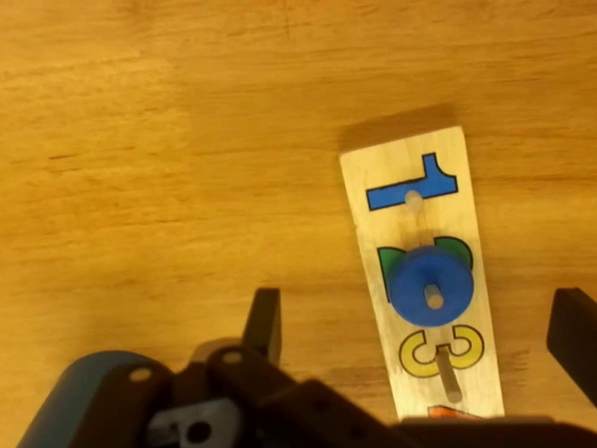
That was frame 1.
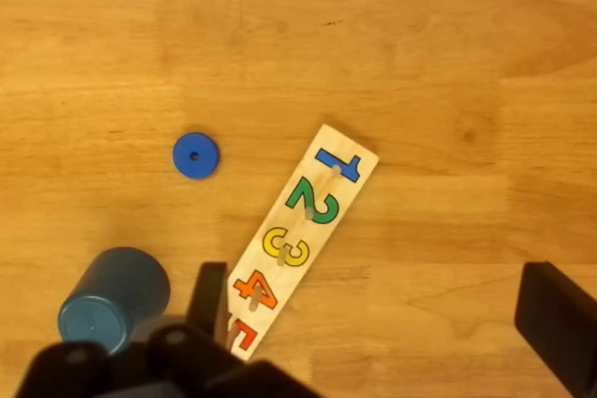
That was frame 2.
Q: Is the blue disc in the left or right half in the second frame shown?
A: left
